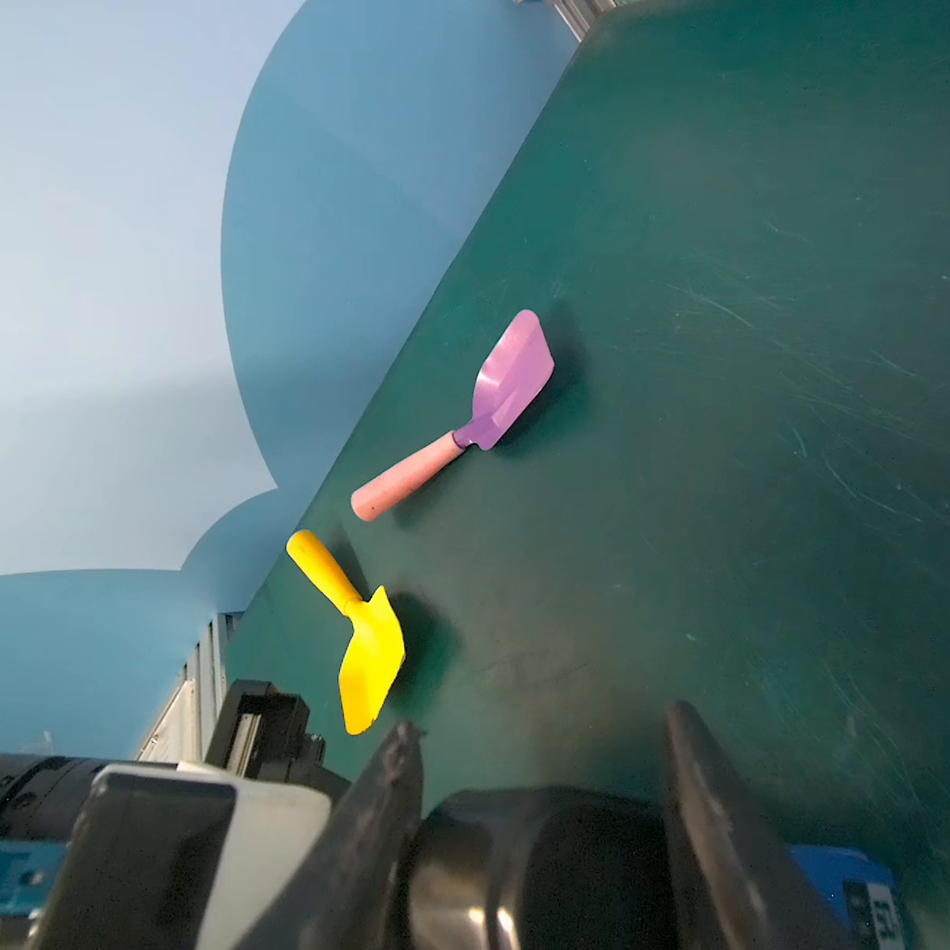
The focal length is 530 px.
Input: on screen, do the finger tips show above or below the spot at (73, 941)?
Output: Above.
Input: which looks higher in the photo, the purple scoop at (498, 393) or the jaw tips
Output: The purple scoop at (498, 393).
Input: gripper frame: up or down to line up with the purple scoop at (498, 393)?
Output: Down.
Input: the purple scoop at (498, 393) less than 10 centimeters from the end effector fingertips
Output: No.
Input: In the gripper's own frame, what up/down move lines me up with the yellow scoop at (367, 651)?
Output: Down: 20.7 centimeters.
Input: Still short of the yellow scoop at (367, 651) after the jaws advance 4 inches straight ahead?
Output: Yes.
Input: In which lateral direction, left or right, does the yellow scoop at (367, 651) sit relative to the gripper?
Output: Left.
